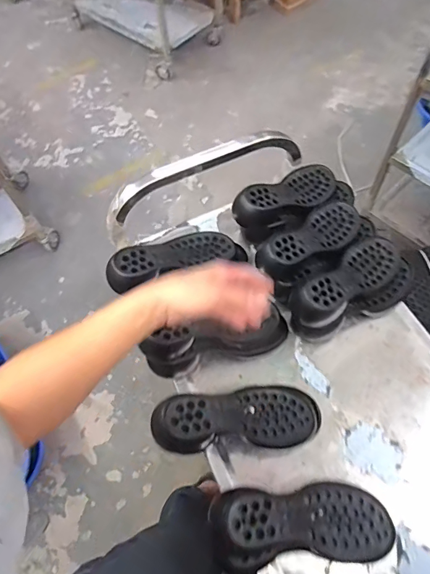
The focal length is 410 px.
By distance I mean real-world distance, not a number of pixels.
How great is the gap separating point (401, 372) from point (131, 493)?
0.97m

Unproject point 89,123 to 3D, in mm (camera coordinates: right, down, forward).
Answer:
(-655, -854, 2096)

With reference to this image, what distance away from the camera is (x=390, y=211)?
1.57 meters

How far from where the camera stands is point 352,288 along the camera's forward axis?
0.69m

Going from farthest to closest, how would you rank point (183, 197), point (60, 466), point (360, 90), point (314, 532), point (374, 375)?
point (360, 90)
point (183, 197)
point (60, 466)
point (374, 375)
point (314, 532)

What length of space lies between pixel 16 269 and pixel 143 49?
1471 millimetres

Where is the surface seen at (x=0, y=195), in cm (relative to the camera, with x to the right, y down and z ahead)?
(-82.3, -35.1, 153.6)

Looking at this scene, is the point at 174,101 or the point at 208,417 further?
the point at 174,101

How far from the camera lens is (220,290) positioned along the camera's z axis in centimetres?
44.7

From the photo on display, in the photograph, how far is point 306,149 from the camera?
1923 mm

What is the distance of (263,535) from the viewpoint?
1.698 feet

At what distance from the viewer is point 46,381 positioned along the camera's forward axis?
399 millimetres

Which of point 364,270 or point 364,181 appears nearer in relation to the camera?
point 364,270

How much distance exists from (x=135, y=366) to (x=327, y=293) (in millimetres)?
948

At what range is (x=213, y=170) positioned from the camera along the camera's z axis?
184.6 centimetres

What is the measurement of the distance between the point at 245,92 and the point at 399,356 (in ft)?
5.88

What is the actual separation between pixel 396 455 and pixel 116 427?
3.213ft

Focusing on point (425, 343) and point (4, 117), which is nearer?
point (425, 343)

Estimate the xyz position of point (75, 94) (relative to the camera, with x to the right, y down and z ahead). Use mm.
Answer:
(-787, -1081, 2247)

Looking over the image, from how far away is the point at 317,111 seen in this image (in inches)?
79.63

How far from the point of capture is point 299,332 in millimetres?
741

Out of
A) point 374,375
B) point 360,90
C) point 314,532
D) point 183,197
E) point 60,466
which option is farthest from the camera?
point 360,90

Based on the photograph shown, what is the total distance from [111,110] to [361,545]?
7.099 feet
